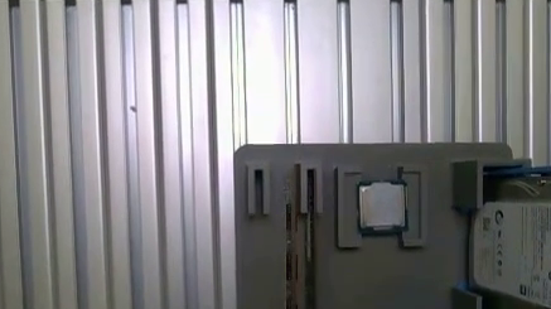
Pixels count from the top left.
Q1. Could a parallel gripper set to 0.02 m close around the square silver processor chip seen at (383, 204)?
A1. no

Q2. how far away is the square silver processor chip seen at (383, 204) from the camera in this shot
A2. 0.349 m

